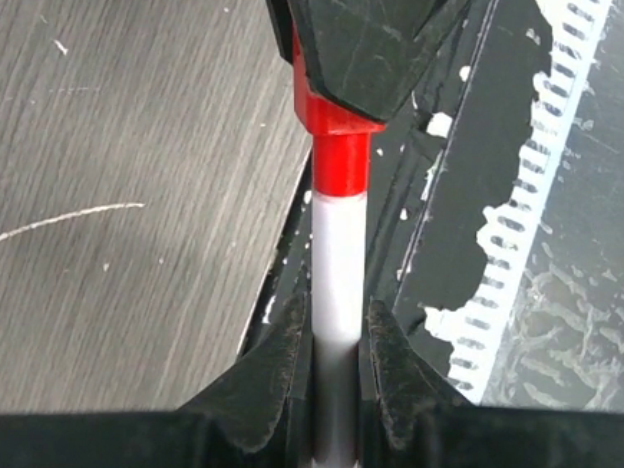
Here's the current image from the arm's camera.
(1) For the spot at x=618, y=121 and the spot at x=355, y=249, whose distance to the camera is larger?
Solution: The spot at x=618, y=121.
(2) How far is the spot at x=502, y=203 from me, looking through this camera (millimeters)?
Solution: Roughly 320 mm.
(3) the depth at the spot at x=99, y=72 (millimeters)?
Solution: Roughly 265 mm.
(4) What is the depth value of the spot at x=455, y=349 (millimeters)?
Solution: Roughly 317 mm.
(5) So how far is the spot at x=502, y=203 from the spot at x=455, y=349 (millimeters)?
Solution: Roughly 80 mm.
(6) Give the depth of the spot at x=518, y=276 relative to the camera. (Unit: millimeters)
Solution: Roughly 325 mm.
